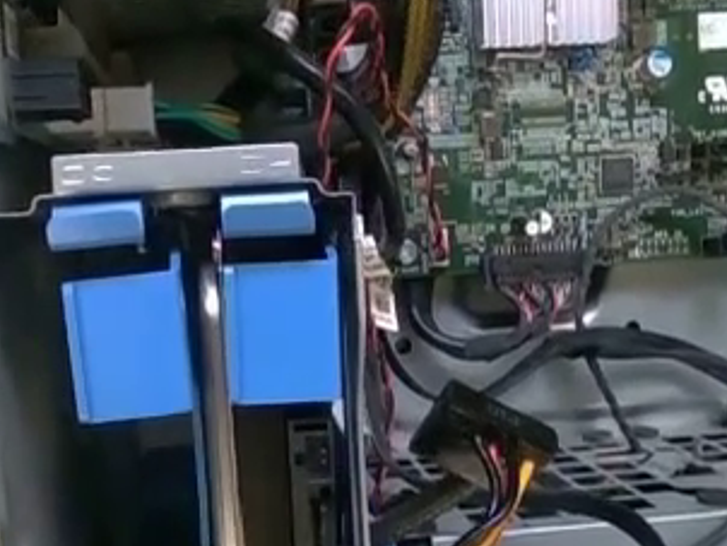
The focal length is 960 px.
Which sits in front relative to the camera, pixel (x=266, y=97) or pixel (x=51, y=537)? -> pixel (x=51, y=537)
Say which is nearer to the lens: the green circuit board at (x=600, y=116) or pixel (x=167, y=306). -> pixel (x=167, y=306)
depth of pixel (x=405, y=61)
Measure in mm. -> 254
